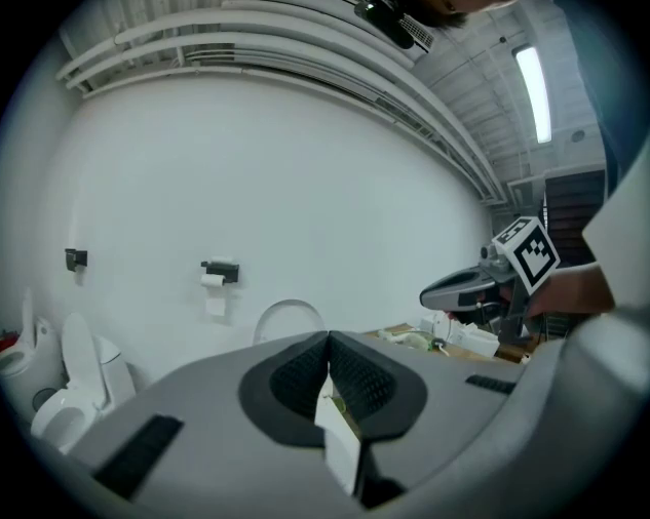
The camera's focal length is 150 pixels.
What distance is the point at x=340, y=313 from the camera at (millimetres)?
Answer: I'd say 975 mm.
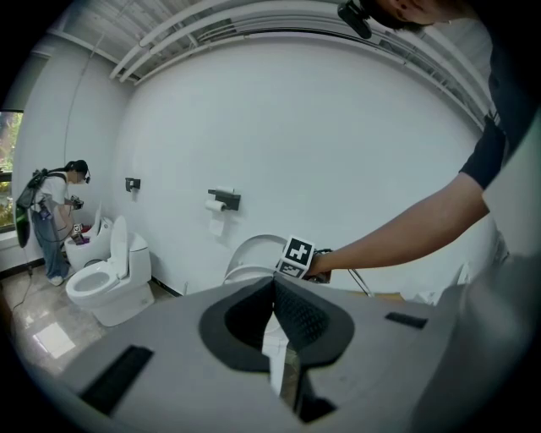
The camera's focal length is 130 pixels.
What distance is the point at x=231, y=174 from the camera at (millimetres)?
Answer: I'd say 729 mm.
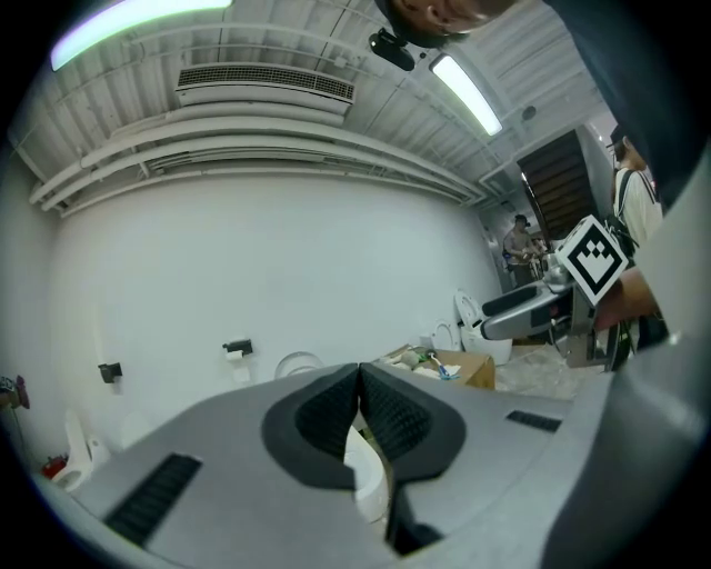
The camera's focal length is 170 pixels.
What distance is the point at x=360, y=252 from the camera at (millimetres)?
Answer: I'd say 1544 mm.
